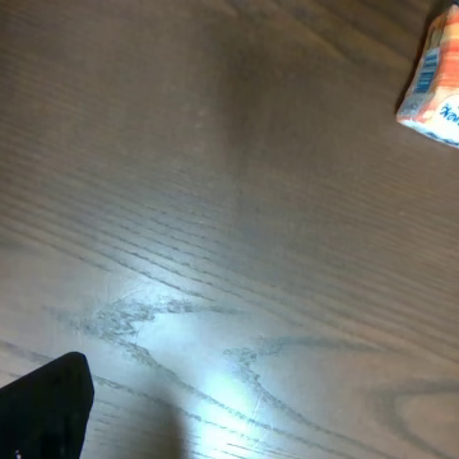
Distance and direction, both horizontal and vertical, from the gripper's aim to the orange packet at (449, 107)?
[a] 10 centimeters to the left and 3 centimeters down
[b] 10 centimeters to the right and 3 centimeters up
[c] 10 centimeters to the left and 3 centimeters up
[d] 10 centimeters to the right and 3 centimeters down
[b] 10 centimeters to the right and 3 centimeters up
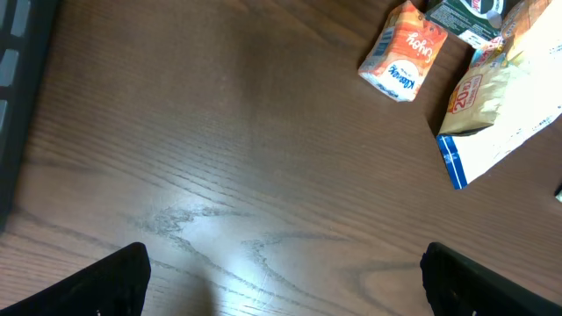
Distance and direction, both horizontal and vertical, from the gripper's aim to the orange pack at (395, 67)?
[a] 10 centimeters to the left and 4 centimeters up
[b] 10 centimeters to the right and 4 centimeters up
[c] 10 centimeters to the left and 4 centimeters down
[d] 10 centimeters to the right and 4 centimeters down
[b] 10 centimeters to the right and 4 centimeters up
